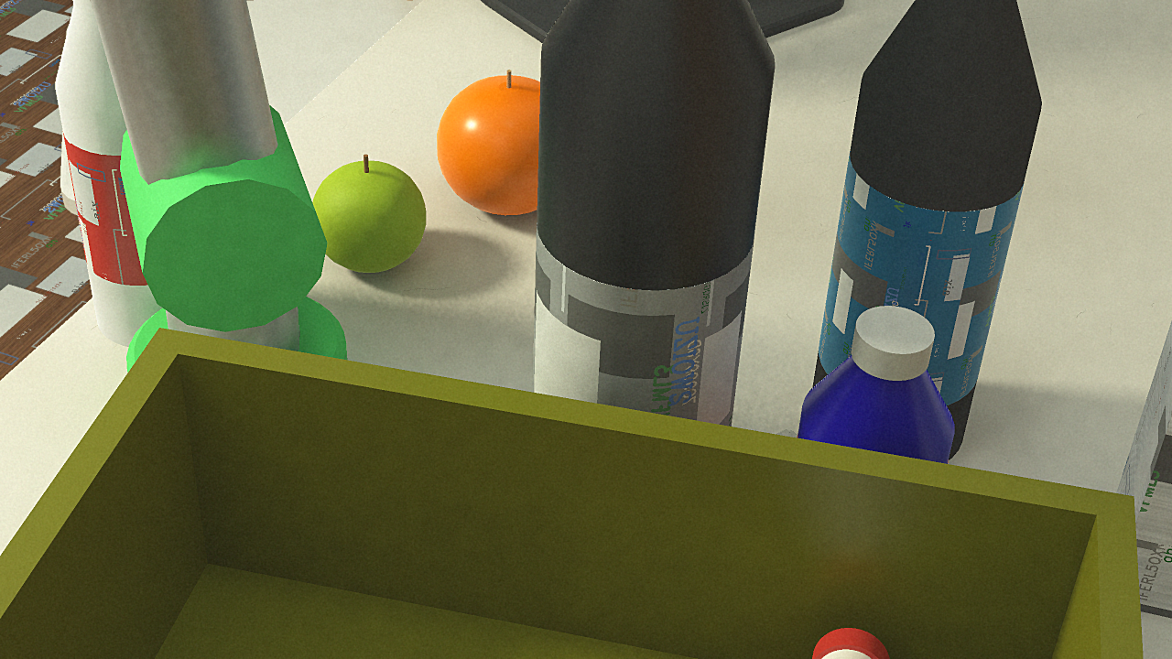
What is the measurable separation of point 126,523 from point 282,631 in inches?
3.77

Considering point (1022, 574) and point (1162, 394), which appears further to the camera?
point (1162, 394)

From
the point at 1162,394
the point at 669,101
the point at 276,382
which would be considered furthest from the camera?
the point at 1162,394

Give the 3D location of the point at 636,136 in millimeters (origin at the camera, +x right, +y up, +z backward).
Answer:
(18, 69, -600)

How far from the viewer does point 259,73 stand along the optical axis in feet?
2.320

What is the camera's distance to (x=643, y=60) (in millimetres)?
590

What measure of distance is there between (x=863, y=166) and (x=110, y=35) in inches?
12.44

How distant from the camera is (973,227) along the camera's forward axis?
27.87 inches

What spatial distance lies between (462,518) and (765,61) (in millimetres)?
218

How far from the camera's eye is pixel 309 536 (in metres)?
0.702

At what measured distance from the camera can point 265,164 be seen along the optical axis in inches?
28.08

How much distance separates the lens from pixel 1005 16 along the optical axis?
67.1cm

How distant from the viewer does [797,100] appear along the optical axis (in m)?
1.069

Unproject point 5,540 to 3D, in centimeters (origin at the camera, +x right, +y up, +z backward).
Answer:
(-25.6, -9.3, -73.7)

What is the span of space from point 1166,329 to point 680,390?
0.349 m

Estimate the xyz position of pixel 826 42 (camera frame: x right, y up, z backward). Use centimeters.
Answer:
(16.3, 19.4, -113.2)

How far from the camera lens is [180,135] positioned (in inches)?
27.12

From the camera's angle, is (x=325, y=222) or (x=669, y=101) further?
(x=325, y=222)

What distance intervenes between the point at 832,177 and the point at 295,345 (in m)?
0.367

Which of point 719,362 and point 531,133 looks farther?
point 531,133

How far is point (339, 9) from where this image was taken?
6.646 ft

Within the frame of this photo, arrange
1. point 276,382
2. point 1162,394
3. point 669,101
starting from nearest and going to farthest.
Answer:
point 669,101, point 276,382, point 1162,394

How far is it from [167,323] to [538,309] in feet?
0.718
